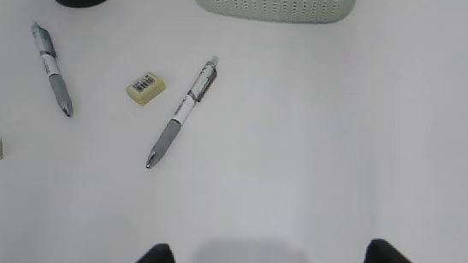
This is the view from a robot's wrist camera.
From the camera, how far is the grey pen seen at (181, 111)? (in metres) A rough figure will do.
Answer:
0.40
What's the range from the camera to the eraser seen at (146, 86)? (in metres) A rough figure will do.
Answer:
0.41
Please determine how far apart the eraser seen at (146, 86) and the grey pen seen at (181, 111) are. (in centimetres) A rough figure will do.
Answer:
5
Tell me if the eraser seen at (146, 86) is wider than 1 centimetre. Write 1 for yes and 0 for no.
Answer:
1
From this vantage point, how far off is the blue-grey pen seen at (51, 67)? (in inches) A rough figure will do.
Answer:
17
